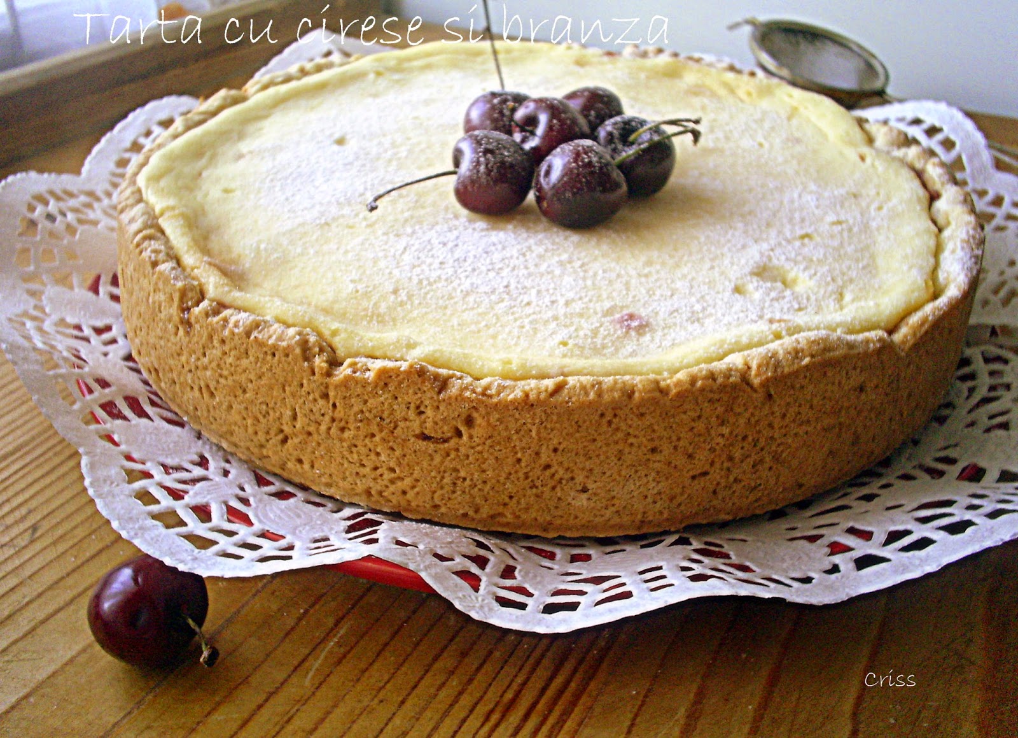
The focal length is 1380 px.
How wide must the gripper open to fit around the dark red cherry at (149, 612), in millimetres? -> 26
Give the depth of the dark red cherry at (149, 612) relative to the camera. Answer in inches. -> 13.0
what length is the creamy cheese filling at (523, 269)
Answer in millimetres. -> 232
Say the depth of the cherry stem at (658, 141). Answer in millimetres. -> 398
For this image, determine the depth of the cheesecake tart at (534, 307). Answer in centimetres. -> 37.5
